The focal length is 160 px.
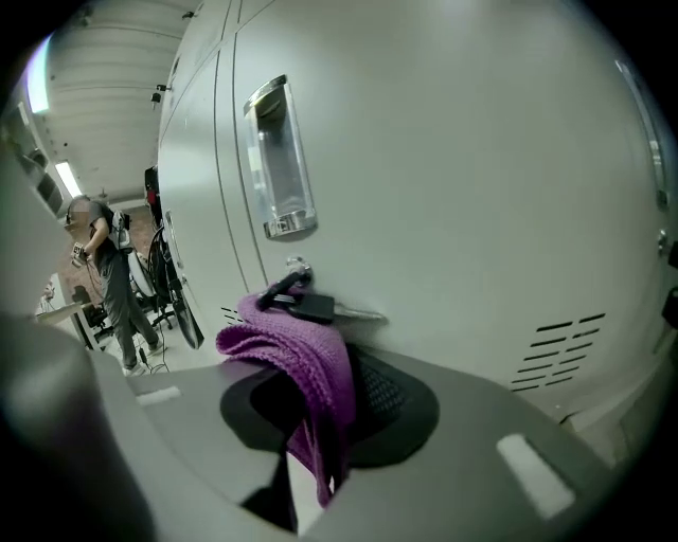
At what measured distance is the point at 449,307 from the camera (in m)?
0.072

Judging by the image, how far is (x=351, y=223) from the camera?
80 millimetres

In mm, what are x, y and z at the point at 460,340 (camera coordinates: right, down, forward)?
(70, 41, 74)

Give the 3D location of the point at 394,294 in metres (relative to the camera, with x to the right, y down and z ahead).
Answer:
(0.031, 0.014, 0.083)

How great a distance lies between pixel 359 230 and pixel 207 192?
16.1 centimetres

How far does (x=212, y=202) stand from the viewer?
0.126m

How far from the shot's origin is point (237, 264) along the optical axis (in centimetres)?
13.4

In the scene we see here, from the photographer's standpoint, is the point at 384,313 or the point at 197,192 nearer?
the point at 384,313

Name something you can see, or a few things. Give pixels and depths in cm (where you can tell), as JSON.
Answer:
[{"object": "cloth", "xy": [302, 355], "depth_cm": 6.8}, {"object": "recessed handle", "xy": [278, 160], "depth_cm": 8.5}, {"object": "person", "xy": [107, 276]}, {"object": "black fob", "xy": [302, 306]}]

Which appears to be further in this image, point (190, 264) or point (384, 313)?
point (190, 264)

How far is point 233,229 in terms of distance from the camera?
0.402 feet

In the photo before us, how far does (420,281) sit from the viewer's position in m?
0.075

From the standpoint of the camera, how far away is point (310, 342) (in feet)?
0.239

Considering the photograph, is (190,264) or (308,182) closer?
(308,182)

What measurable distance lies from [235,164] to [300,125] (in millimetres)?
65

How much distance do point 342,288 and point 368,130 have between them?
85mm

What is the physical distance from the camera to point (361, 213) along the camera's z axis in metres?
0.076

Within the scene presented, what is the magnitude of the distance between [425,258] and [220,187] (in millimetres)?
167
